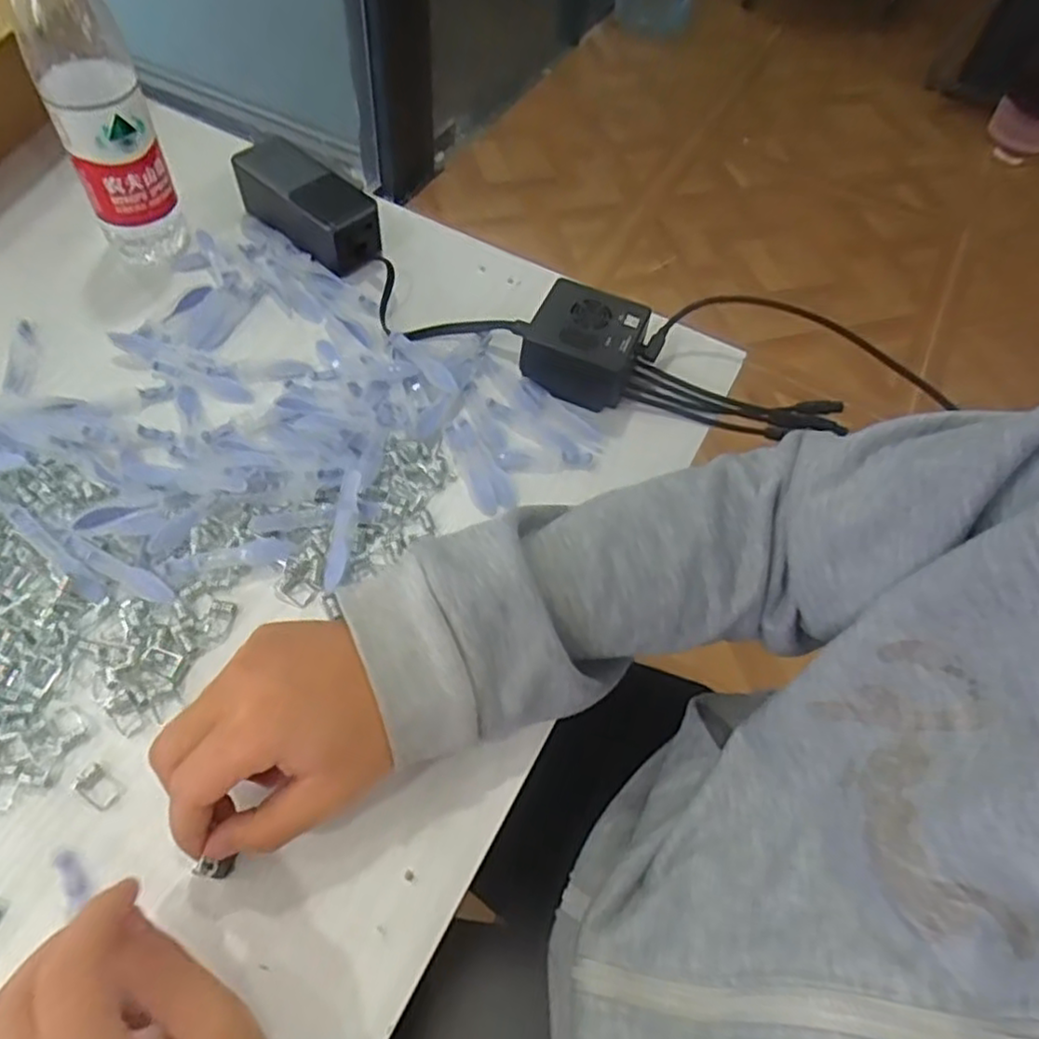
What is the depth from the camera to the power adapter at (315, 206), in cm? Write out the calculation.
Edges: (235, 154), (379, 255)
Physical span across the view: about 14.7 cm
Apparent span = sqrt((379 - 235)^2 + (255 - 154)^2) = 176 px
Focal length: about 700 px
Depth = focal length * physical span / apparent span = 700 * 14.7 / 176 = 58.5 cm
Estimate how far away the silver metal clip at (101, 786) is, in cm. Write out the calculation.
Edges: (81, 771), (114, 804)
Physical span across the view: about 2.4 cm
Apparent span = sqrt((114 - 81)^2 + (804 - 771)^2) = 47 px
Depth = focal length * physical span / apparent span = 700 * 2.4 / 47 = 35.7 cm
